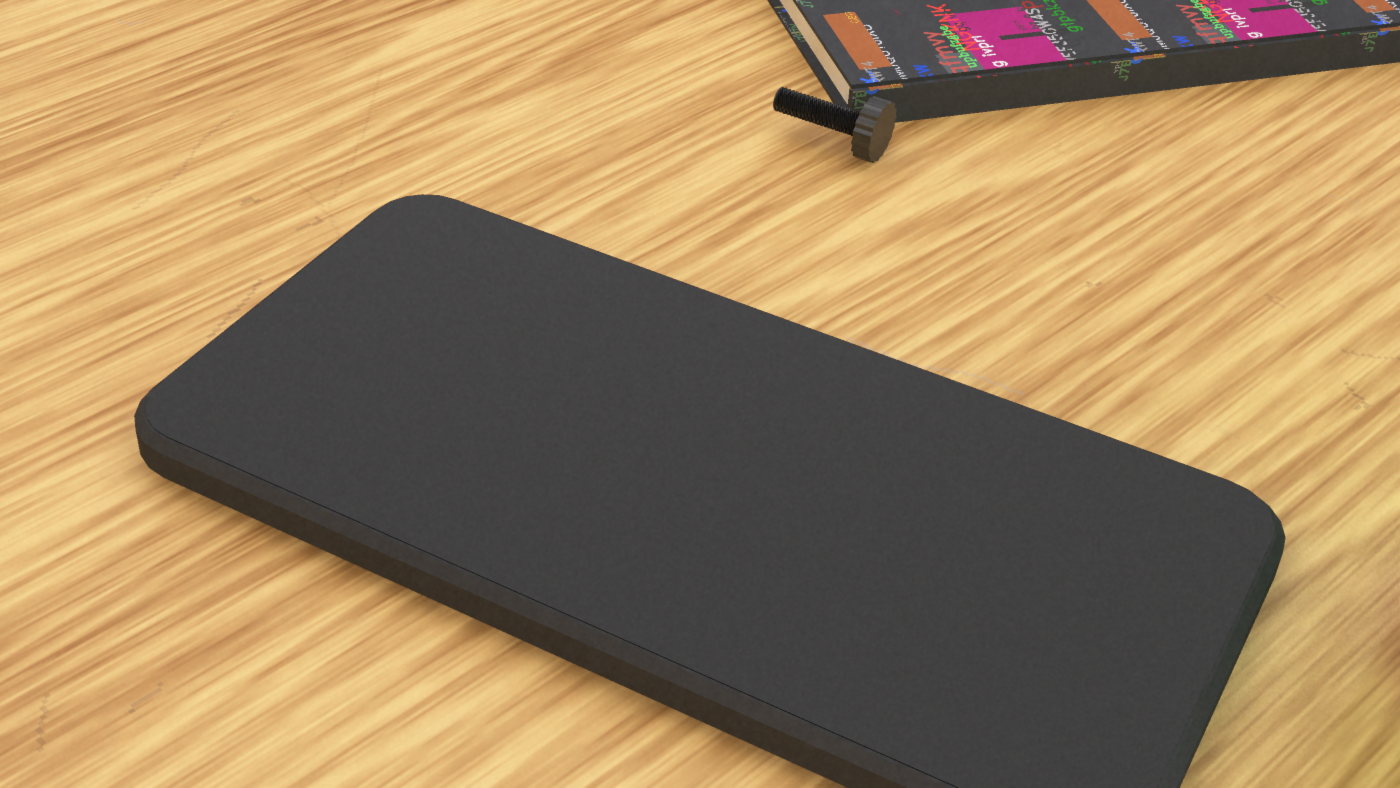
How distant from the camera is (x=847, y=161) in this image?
0.362 meters

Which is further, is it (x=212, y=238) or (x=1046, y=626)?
(x=212, y=238)

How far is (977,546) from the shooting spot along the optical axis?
0.271 metres

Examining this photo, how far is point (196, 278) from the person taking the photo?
0.325 m

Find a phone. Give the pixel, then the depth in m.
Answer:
[728, 508], 0.274 m

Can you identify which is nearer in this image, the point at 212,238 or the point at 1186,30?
the point at 212,238

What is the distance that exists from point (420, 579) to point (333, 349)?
0.163 feet

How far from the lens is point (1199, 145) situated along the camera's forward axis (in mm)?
371

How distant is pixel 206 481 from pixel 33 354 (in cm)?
4.9

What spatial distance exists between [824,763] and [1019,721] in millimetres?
26

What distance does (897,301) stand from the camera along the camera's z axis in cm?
32.8

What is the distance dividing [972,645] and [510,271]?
10.6cm

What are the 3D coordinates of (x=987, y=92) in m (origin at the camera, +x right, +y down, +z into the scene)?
(0.056, -0.059, 0.375)

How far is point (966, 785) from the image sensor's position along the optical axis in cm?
23.8

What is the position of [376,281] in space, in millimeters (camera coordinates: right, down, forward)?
(-53, -18, 313)

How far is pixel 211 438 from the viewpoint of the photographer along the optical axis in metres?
0.281

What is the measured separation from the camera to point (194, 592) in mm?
269

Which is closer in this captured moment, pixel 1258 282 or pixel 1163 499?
pixel 1163 499
